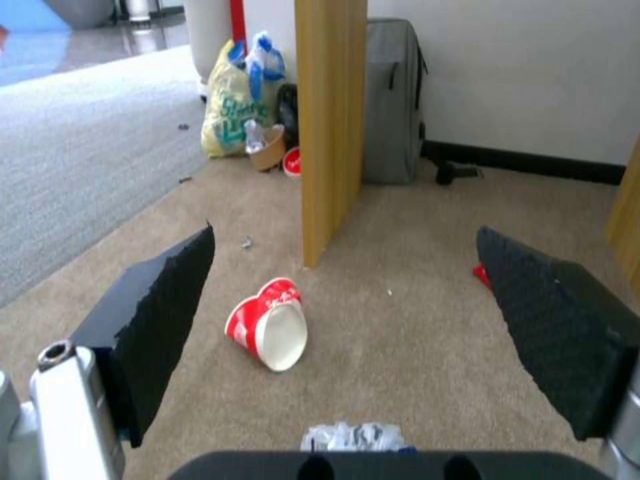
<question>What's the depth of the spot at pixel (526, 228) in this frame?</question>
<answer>Approximately 33.2 inches.</answer>
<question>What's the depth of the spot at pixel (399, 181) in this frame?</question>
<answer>Approximately 40.5 inches.</answer>
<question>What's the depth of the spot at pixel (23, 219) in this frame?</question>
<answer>Approximately 37.3 inches.</answer>
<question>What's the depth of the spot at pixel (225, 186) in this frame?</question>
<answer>Approximately 42.1 inches.</answer>
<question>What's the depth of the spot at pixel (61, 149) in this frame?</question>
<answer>Approximately 53.4 inches.</answer>
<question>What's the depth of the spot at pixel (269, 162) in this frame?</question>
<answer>Approximately 43.8 inches.</answer>
